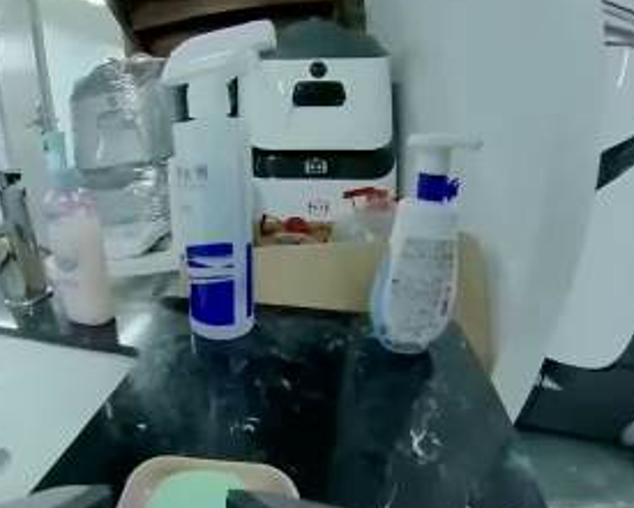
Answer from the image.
depth reading for the black counter near x=413, y=416	9 in
depth of the surface at x=353, y=215	43 in
measured depth of the surface at x=157, y=356	10 in
the surface at x=335, y=102 range from camera	46 in
